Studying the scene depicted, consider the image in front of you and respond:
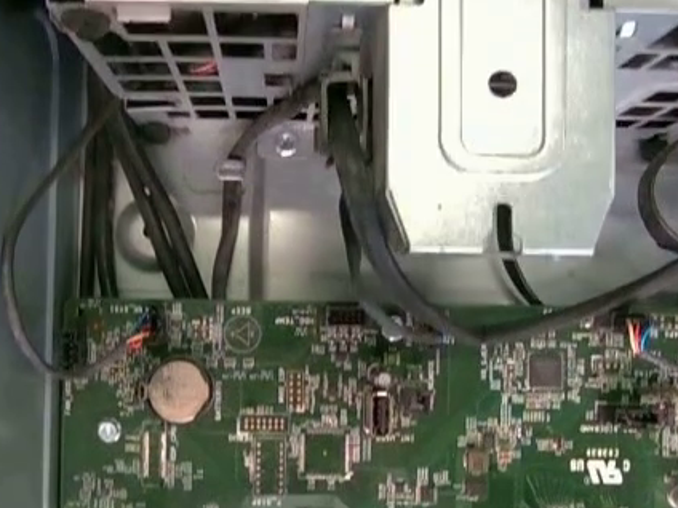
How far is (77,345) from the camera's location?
19.7 centimetres

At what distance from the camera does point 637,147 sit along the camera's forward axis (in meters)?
0.245

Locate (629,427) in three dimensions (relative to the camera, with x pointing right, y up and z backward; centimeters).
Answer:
(9.7, -5.9, -21.8)

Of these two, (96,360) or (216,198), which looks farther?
(216,198)

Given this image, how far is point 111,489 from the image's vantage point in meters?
0.200

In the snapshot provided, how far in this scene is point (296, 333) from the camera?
0.211 meters

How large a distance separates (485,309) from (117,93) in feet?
0.450

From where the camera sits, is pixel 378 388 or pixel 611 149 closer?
pixel 611 149

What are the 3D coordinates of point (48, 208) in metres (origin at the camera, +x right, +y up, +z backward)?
(-0.092, 0.015, -0.195)

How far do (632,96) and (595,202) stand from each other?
0.257 feet

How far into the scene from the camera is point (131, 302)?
20.6 centimetres

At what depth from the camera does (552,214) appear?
137mm

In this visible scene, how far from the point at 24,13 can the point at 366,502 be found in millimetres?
183

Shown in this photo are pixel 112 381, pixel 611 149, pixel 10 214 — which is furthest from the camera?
pixel 112 381

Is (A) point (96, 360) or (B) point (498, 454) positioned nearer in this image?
(A) point (96, 360)

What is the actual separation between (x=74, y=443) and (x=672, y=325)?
0.674 feet

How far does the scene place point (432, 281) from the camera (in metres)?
0.230

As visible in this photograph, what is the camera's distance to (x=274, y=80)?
18.5 centimetres

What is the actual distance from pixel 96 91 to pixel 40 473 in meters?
0.125

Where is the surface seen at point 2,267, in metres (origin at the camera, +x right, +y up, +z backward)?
(-0.090, -0.003, -0.163)

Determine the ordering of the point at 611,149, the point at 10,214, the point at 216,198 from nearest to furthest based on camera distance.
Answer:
the point at 611,149, the point at 10,214, the point at 216,198

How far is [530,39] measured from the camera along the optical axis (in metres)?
0.140

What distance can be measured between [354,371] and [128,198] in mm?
101
